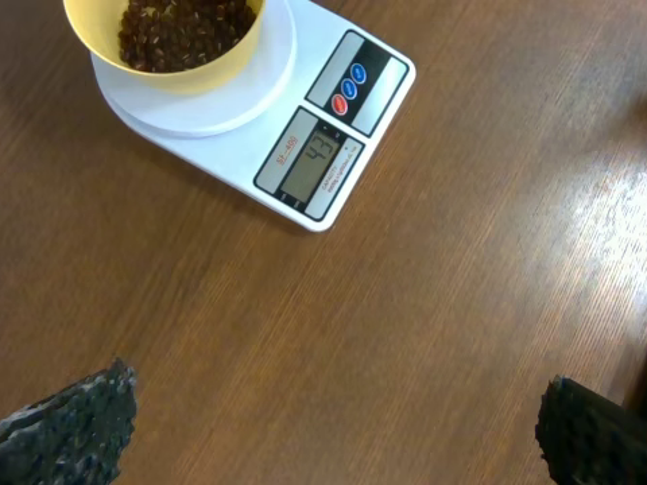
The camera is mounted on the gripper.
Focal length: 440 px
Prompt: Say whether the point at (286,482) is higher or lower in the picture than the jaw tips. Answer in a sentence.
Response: In the picture, the point at (286,482) appears lower than the jaw tips.

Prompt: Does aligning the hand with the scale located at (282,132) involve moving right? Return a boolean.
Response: false

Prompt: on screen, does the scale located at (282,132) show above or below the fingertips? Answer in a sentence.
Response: The scale located at (282,132) appears above the fingertips in the 2D image.

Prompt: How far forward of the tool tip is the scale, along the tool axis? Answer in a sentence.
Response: Depth-wise, along the approach, the scale lies in front of the fingers by 24.3 cm.

